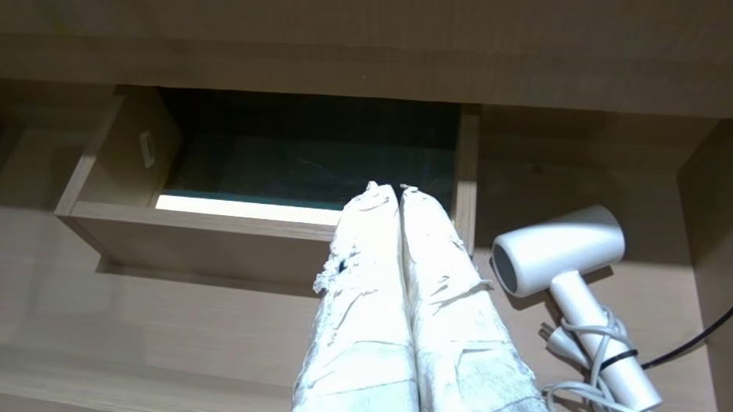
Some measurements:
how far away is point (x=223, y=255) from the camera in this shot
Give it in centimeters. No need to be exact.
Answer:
51 cm.
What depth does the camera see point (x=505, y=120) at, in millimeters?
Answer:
579 mm.
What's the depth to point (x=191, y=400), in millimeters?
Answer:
491 mm.
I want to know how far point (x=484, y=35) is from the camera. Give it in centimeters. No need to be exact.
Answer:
40 cm.
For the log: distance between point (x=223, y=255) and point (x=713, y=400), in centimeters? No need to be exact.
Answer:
49 cm.
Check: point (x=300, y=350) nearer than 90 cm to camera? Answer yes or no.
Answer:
Yes.
